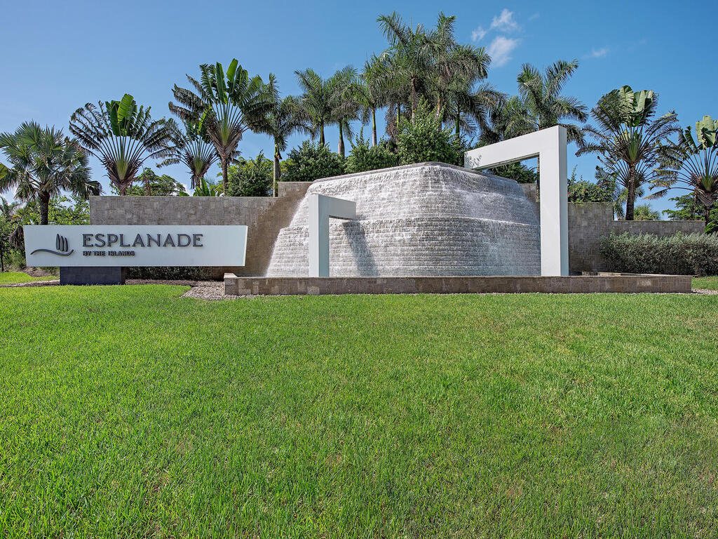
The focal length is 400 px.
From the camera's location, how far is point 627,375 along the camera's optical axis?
3705mm

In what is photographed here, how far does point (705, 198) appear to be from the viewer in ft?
82.0

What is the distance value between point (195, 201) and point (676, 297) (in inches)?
777

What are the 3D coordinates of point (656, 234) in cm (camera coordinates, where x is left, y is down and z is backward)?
(-1579, -184, -2125)

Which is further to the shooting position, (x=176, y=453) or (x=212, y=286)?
(x=212, y=286)

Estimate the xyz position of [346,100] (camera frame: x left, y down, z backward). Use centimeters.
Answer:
(108, -1410, -3338)

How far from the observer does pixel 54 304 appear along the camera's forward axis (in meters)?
8.56

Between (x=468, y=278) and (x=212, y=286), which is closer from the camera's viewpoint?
(x=468, y=278)

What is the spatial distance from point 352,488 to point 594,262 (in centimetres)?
2310

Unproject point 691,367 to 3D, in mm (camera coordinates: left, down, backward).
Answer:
(-3282, 967, -3961)

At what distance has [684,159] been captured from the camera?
25.0 metres

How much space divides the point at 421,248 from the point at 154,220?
1382 cm

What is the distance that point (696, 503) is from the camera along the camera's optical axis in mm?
1883

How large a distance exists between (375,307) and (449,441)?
17.9 ft

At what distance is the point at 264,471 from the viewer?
2064mm

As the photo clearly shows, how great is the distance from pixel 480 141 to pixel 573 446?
3564 centimetres

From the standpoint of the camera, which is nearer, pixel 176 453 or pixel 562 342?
pixel 176 453

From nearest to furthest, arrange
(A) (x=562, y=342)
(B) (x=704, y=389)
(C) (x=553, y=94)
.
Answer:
(B) (x=704, y=389), (A) (x=562, y=342), (C) (x=553, y=94)

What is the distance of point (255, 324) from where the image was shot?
6148mm

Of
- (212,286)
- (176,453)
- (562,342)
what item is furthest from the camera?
(212,286)

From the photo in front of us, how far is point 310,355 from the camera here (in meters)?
4.29

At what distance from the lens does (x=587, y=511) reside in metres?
1.80

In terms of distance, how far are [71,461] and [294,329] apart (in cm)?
361
